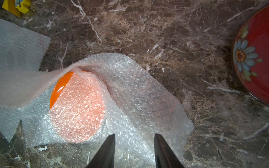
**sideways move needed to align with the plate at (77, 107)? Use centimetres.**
12.0cm to the left

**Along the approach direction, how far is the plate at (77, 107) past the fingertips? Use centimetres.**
9.7cm

